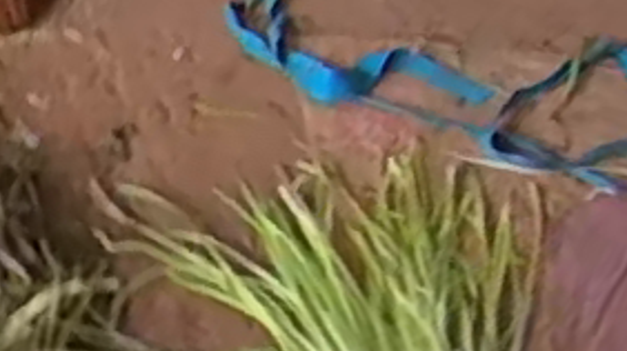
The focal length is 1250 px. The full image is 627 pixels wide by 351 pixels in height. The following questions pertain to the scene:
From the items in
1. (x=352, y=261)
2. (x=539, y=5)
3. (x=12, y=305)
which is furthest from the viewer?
(x=539, y=5)

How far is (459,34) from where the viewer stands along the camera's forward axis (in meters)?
1.452

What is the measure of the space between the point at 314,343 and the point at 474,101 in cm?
37.3

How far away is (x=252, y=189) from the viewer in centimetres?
117.2

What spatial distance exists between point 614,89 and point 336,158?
316mm

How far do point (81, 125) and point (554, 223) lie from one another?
467 millimetres

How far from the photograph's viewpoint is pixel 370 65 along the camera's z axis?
1.329m

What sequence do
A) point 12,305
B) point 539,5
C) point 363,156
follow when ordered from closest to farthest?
point 12,305
point 363,156
point 539,5

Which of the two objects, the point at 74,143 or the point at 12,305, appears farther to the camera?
the point at 74,143

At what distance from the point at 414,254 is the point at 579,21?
51.0cm

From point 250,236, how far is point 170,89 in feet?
0.734

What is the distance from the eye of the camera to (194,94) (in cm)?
128.2

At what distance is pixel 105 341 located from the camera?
1.032m

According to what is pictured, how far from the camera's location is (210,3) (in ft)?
4.527

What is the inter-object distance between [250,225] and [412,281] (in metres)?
0.152

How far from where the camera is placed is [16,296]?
1.017 metres

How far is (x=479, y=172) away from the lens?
125.9 cm

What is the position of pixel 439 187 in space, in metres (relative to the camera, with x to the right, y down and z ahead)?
(0.120, 0.011, 1.238)

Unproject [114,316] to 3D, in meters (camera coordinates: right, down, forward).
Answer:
(-0.166, 0.118, 1.043)

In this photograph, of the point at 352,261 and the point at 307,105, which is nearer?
the point at 352,261

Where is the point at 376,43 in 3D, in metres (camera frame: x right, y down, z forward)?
(0.070, -0.147, 1.403)

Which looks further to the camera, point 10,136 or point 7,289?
point 10,136

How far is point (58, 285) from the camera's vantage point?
40.36 inches
